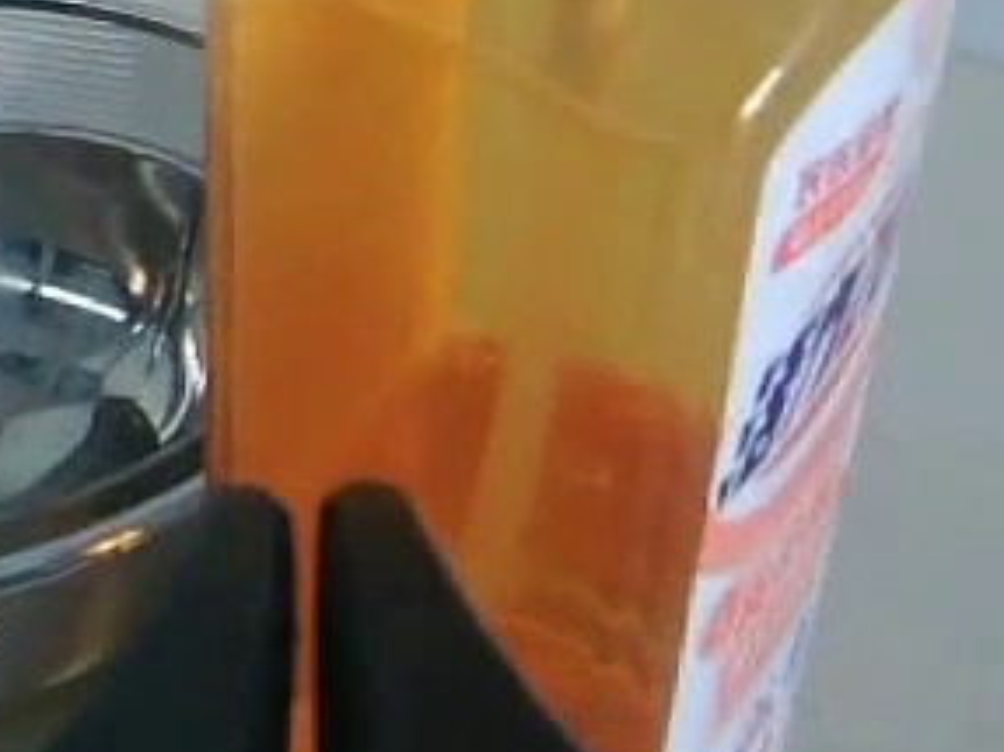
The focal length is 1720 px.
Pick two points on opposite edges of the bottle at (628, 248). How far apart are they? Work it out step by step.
Physical span ≈ 9.5 cm
Endpoints: (212, 150), (879, 308)
Span in the image = √((879 - 212)² + (308 - 150)²) = 685 px
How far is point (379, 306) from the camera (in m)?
0.219
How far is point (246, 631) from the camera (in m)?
0.093
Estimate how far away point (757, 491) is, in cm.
22.0
